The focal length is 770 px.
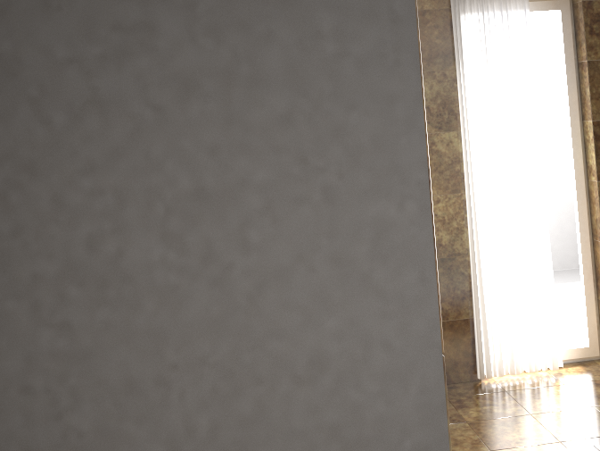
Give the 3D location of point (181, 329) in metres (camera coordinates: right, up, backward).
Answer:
(-0.08, -0.07, -0.52)

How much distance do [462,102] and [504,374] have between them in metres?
1.56

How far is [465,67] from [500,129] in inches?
16.3

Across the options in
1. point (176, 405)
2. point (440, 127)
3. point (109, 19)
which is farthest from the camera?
point (440, 127)

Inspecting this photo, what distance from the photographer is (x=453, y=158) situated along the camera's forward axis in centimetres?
445

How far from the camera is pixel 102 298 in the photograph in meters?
0.51

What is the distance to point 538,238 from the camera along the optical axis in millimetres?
4560

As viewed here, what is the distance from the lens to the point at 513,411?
4.18 metres

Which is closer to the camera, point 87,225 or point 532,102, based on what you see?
point 87,225

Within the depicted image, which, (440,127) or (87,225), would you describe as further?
(440,127)

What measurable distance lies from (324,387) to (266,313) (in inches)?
2.5

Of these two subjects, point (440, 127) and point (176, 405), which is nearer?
point (176, 405)

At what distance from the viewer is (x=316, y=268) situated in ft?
1.73

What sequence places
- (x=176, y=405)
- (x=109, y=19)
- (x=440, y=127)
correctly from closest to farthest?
(x=109, y=19) < (x=176, y=405) < (x=440, y=127)

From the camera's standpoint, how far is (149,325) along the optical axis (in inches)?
20.5

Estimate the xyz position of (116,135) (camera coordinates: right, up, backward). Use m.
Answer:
(-0.12, 0.06, -0.50)

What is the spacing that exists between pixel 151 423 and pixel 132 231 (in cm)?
12

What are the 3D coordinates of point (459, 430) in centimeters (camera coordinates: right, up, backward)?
(78, -98, -400)

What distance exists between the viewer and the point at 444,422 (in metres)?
0.55

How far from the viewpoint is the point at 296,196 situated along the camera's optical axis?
52cm

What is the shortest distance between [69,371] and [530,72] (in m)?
4.26

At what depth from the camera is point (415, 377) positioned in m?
0.54

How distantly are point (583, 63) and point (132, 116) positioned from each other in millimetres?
4488
